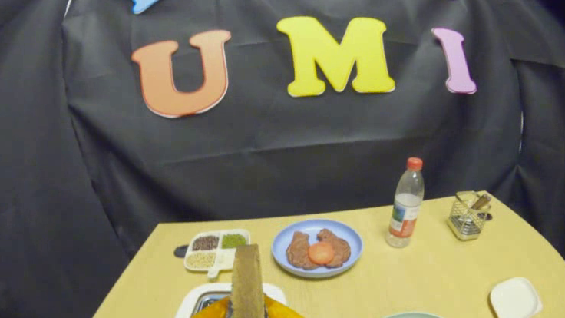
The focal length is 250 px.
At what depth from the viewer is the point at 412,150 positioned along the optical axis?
0.814 m

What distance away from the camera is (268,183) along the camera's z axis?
81.6cm

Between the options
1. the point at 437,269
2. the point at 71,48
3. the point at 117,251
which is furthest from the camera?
the point at 117,251

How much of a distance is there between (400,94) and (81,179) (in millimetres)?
1137

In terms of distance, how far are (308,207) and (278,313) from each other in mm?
761

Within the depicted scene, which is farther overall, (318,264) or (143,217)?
(143,217)

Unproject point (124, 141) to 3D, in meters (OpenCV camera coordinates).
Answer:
(-0.511, -0.082, 0.694)

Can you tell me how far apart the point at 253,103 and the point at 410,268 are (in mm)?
675

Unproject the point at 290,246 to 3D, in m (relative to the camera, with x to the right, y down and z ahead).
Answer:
(0.023, 0.233, 0.550)

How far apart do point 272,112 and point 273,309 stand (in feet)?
2.325

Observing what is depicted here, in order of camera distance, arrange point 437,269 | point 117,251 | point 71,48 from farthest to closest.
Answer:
1. point 117,251
2. point 71,48
3. point 437,269

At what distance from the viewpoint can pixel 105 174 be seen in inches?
28.05

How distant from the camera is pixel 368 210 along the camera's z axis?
0.705 metres

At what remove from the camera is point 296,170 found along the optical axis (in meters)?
0.813

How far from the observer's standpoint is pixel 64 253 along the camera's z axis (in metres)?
0.484

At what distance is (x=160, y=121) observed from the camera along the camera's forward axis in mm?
722

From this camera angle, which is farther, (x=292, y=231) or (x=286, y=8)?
(x=286, y=8)

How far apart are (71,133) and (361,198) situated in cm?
105.2

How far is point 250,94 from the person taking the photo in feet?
2.456

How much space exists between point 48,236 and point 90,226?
0.189 metres

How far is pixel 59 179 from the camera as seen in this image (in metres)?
0.533

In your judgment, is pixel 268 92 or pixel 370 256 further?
pixel 268 92

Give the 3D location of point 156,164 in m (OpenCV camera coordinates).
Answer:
(-0.412, 0.012, 0.745)
